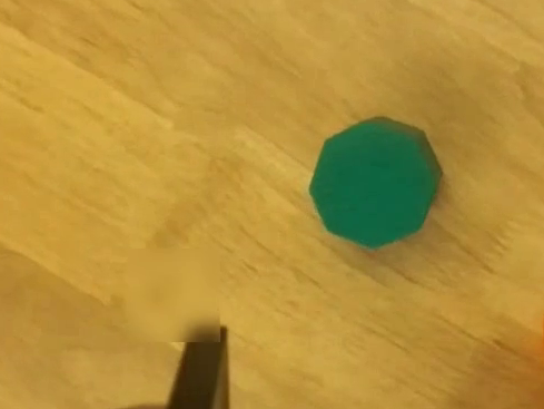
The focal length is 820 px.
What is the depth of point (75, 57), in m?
0.301
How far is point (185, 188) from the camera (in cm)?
30.2
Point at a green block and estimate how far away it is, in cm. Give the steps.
Position in the image: (374, 183)
Endpoints: (351, 240), (398, 122)
Size in pixels = √((398 - 351)² + (240 - 122)²) = 127 px
True size ≈ 3.8 cm
Depth = focal length · true size / size in pixels = 820 · 3.8 / 127 = 24.5 cm
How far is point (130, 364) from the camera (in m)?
0.321
